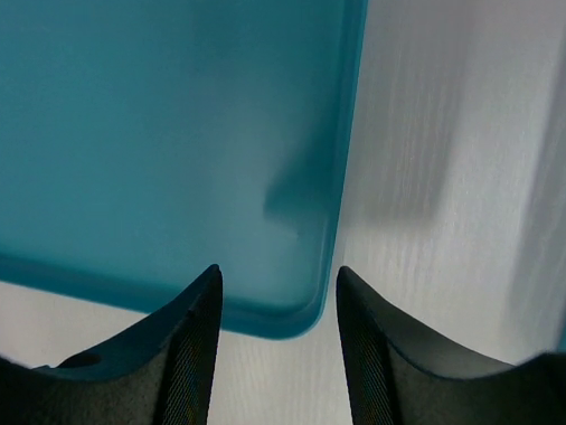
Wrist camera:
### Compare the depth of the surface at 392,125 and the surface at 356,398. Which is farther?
surface at 392,125

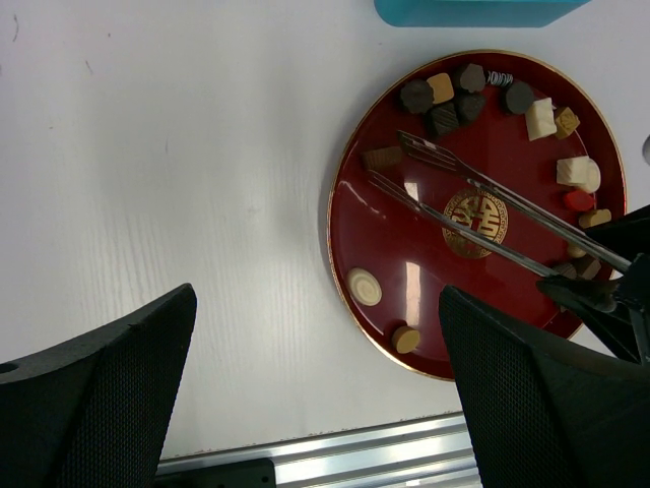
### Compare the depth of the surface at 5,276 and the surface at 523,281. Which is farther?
surface at 523,281

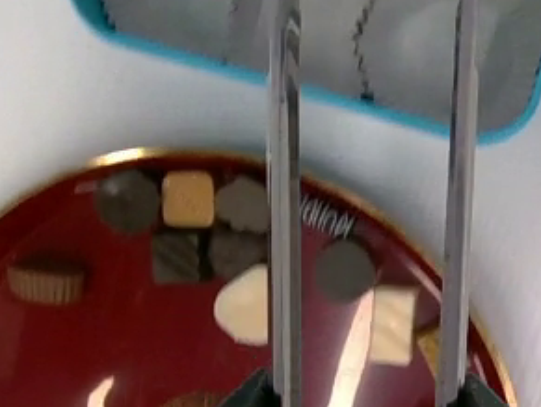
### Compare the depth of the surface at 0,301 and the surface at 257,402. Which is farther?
surface at 0,301

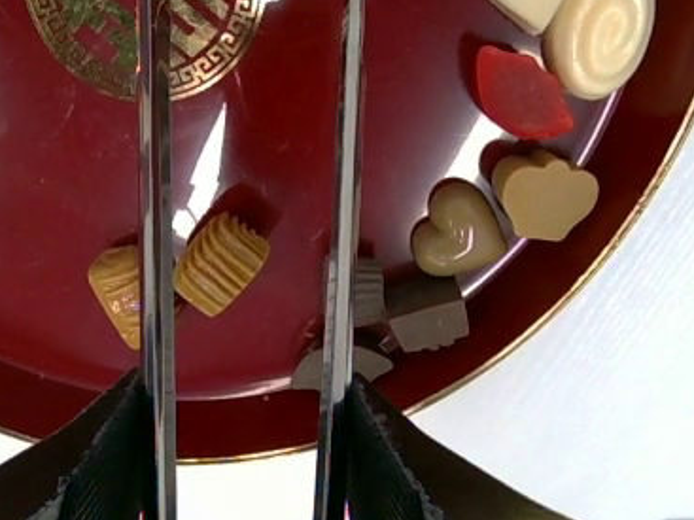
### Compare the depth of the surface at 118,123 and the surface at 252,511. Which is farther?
surface at 252,511

